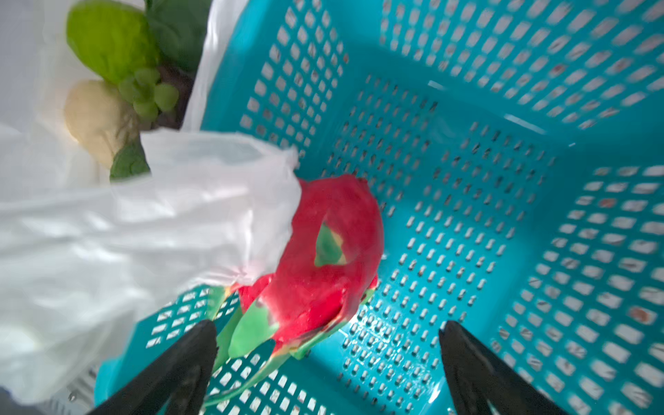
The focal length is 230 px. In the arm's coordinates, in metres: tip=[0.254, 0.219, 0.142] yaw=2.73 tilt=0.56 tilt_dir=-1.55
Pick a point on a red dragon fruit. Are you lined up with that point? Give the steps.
Red dragon fruit: at (330, 244)
Spot straight below the gripper: (343, 299)
Gap right in the image ~ -0.007 m
Gap up in the image ~ 0.029 m
Image right, in the arm's axes = (cos(yaw), sin(yaw)) = (cos(2.73), sin(2.73)) = (-0.916, 0.400)
Image up, in the arm's axes = (-sin(yaw), cos(yaw)) = (-0.400, -0.916)
Move = gap right * image right + gap up * image up = -0.007 * (-0.916, 0.400) + 0.029 * (-0.400, -0.916) = (-0.005, -0.029) m
Goal = tip + move = (0.254, 0.219) + (-0.005, -0.029) = (0.249, 0.190) m
Length of the move = sqrt((-0.005)**2 + (-0.029)**2) = 0.029 m
Lined up (within 0.02 m)? 0.029 >= 0.02, so no
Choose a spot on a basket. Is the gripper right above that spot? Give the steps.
Basket: at (467, 180)
Spot straight below the gripper: (343, 299)
Gap right in the image ~ 0.089 m
Gap up in the image ~ 0.071 m
Image right, in the arm's axes = (cos(yaw), sin(yaw)) = (cos(2.73), sin(2.73)) = (-0.916, 0.400)
Image up, in the arm's axes = (-sin(yaw), cos(yaw)) = (-0.400, -0.916)
Move = gap right * image right + gap up * image up = 0.089 * (-0.916, 0.400) + 0.071 * (-0.400, -0.916) = (-0.110, -0.029) m
Goal = tip + move = (0.254, 0.219) + (-0.110, -0.029) = (0.144, 0.190) m
Length of the move = sqrt((-0.110)**2 + (-0.029)**2) = 0.114 m
Lined up (within 0.02 m)? 0.114 >= 0.02, so no
